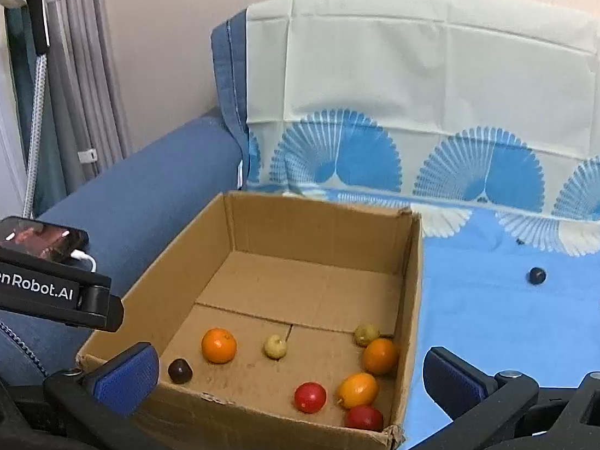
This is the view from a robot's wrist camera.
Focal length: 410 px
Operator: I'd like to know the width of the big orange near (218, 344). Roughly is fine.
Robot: Approximately 4 centimeters
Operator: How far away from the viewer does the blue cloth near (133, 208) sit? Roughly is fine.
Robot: Approximately 53 centimeters
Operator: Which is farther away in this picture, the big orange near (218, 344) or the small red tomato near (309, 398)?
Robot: The big orange
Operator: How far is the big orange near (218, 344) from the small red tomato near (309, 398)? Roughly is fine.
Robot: Approximately 12 centimeters
